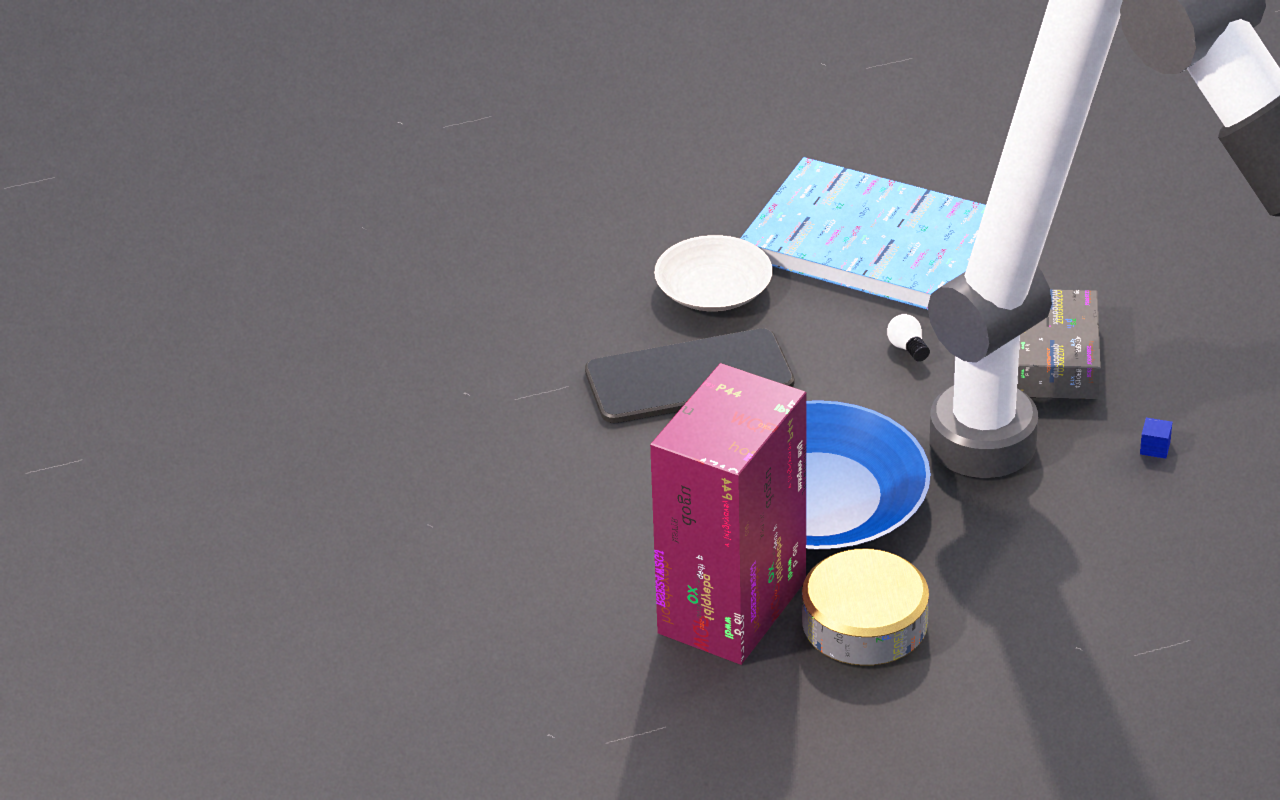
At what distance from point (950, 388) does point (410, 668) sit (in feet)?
1.475

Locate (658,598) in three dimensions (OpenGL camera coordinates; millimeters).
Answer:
(12, -133, -2127)

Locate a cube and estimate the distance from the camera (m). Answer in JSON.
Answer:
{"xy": [1156, 438], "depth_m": 2.262}

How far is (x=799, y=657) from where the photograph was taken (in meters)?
2.128

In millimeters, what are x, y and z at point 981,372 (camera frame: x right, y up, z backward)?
(239, 19, -2215)

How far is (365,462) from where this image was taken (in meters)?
2.296

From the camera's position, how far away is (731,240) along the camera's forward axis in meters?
2.455

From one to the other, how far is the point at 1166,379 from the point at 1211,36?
0.527 meters

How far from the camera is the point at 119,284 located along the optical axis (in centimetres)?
246.7

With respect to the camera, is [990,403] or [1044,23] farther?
[990,403]

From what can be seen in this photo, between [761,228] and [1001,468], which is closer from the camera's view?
[1001,468]

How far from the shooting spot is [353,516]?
2.251m

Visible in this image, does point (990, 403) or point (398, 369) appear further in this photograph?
point (398, 369)

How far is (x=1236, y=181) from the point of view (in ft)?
8.282

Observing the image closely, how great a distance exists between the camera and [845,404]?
2.291 m

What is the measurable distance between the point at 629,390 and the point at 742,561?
301mm

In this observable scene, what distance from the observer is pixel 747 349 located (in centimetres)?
236.8

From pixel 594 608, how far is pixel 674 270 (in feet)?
1.214
